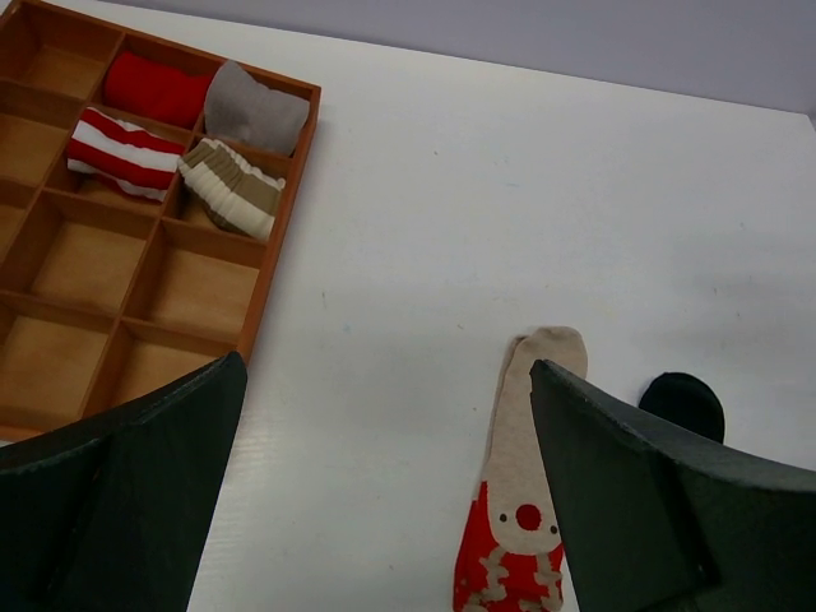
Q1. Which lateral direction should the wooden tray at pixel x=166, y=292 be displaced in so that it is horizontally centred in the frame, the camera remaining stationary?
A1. right

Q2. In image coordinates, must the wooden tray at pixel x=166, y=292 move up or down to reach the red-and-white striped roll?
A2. up

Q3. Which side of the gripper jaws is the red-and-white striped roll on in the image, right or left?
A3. left

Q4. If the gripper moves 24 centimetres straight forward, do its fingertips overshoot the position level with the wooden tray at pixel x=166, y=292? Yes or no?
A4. yes

